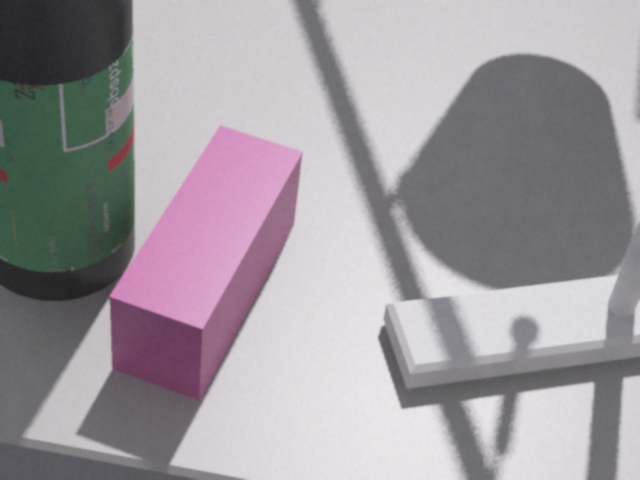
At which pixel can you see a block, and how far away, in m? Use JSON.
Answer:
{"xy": [204, 262], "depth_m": 0.419}

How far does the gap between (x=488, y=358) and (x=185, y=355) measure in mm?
100

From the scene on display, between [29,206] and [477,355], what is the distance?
0.497 feet

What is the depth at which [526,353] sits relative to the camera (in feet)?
1.440

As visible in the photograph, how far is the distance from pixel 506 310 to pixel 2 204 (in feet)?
0.556

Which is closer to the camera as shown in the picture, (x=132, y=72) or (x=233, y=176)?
(x=132, y=72)

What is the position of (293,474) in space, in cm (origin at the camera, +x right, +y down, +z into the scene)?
(-0.8, 7.3, 41.1)

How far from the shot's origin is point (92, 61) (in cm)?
38.2

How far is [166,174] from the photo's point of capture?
0.496 meters

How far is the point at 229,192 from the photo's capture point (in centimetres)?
44.1

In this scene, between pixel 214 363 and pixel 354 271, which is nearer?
pixel 214 363

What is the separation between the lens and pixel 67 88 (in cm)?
38.3

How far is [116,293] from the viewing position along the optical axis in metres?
0.407

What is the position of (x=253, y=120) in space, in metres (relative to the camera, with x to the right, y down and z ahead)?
(-0.026, -0.047, 0.521)

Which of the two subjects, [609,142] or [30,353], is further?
[609,142]

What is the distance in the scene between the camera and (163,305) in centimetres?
40.5

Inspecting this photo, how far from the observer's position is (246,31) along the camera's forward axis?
21.98 inches

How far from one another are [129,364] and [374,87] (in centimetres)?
17.4
